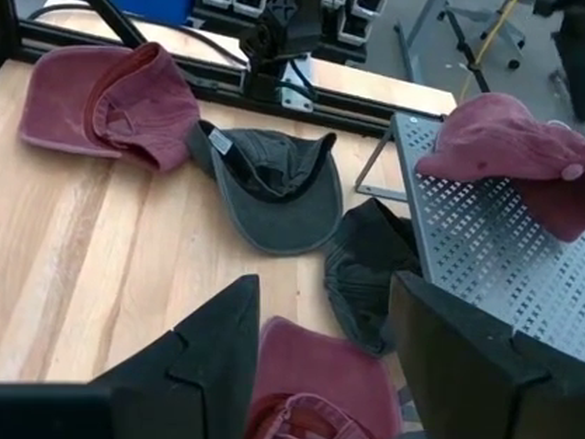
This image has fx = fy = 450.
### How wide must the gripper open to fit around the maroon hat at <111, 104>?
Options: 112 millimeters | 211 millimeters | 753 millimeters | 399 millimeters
211 millimeters

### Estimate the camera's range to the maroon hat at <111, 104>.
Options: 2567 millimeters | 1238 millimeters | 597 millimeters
597 millimeters

